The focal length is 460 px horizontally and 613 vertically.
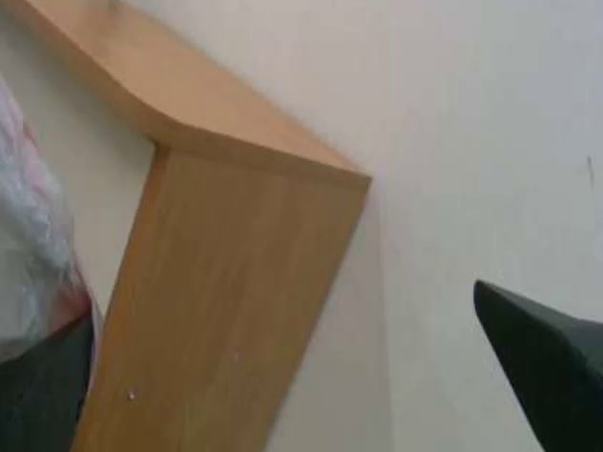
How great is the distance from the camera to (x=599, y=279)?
0.43 m

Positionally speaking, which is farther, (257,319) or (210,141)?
(257,319)

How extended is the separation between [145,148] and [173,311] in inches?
3.81

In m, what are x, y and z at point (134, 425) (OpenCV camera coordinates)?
(-0.129, 0.115, 0.340)

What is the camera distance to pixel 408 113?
1.723 feet

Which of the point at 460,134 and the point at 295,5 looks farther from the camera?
the point at 295,5

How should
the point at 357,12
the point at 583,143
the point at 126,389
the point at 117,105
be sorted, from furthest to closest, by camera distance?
the point at 357,12
the point at 583,143
the point at 126,389
the point at 117,105

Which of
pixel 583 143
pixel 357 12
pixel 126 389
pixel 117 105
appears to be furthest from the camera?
pixel 357 12

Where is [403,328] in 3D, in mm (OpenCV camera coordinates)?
(112, 87, 528)

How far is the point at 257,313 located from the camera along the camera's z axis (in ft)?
1.44

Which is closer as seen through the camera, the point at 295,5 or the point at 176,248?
the point at 176,248

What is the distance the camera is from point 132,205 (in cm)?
28.0

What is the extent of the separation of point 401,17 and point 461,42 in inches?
2.76

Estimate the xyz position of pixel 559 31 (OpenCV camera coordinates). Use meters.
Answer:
(0.230, -0.130, 0.449)

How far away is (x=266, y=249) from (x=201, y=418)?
0.464 feet

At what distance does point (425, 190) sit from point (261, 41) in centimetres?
26.9

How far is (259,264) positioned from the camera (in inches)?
15.91

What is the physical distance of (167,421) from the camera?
379 mm

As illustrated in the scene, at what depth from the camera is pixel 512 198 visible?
0.47 m

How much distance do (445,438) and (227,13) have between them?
498 mm

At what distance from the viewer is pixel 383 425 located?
54.0cm

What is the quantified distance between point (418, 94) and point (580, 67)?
0.14 meters

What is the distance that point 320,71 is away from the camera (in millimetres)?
585
